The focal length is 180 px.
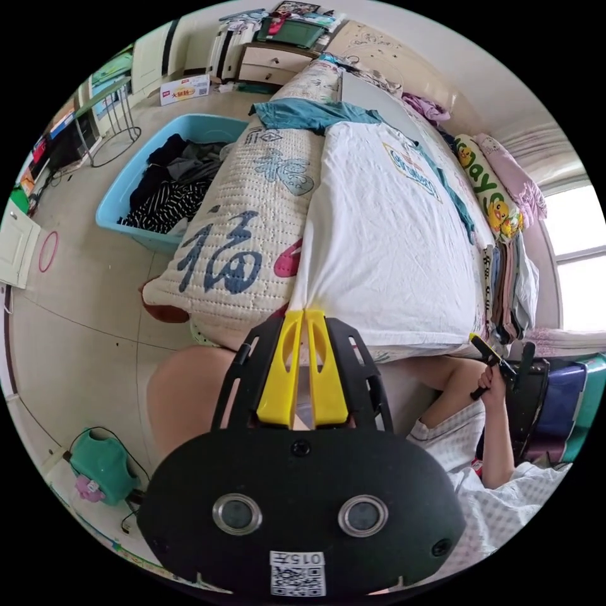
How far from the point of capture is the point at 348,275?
20.6 centimetres

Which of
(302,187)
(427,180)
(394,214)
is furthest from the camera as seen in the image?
(427,180)

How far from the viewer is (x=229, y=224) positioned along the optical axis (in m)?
0.175

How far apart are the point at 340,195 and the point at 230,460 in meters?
0.283

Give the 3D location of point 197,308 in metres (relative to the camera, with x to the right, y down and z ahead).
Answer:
(-0.118, 0.000, 0.173)

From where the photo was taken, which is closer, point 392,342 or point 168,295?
point 168,295

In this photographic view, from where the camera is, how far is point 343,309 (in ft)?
0.670

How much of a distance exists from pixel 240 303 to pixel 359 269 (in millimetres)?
147

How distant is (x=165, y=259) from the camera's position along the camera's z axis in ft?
1.803

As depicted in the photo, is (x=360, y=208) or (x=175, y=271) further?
(x=360, y=208)

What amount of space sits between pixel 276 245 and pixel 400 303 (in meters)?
0.195

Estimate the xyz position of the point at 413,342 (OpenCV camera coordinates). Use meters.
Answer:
(0.191, 0.060, 0.276)

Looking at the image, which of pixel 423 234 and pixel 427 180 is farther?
pixel 427 180

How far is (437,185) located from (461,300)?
1.302 feet

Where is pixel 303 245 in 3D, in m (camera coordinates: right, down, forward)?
(-0.003, -0.072, 0.193)

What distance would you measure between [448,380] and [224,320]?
25.16 inches

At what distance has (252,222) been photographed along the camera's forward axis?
17.9 cm

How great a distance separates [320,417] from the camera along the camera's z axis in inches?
2.37

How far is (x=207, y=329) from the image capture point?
190 mm

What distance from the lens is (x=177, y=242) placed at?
0.345 m

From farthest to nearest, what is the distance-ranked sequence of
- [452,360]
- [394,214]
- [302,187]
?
[452,360], [394,214], [302,187]

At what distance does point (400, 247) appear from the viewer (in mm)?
252

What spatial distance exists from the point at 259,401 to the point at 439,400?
0.616 metres
